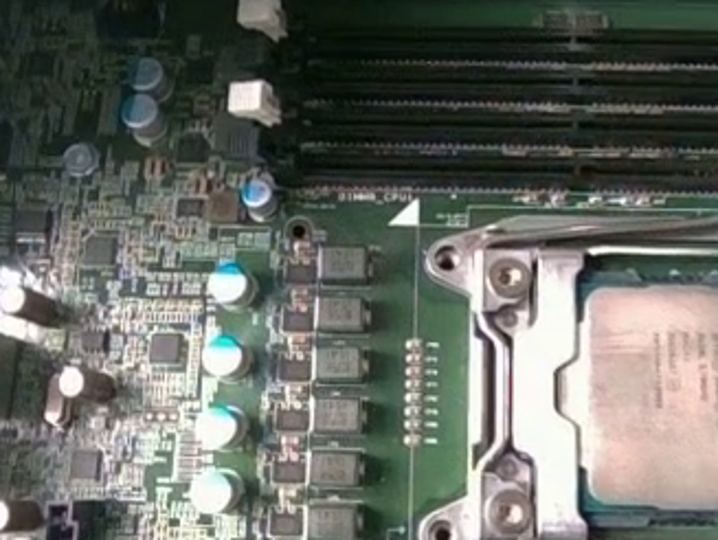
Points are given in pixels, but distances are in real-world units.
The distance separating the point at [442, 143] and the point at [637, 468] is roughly 7.9 centimeters.
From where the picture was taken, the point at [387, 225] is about 18.8 centimeters away.
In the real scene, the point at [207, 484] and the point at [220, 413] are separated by 1.3 centimeters, point to point.
